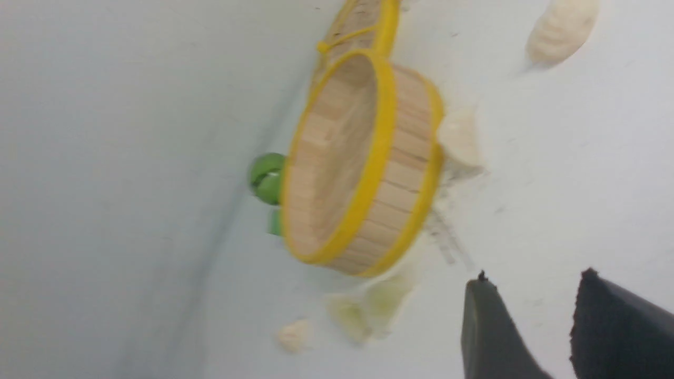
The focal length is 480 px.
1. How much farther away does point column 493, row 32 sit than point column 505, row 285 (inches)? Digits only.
3.5
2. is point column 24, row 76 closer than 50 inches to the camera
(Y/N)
Y
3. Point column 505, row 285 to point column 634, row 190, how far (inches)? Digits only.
3.7
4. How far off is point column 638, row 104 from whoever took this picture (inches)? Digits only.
10.3
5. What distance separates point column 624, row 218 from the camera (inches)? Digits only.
9.8
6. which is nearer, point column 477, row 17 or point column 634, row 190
point column 634, row 190
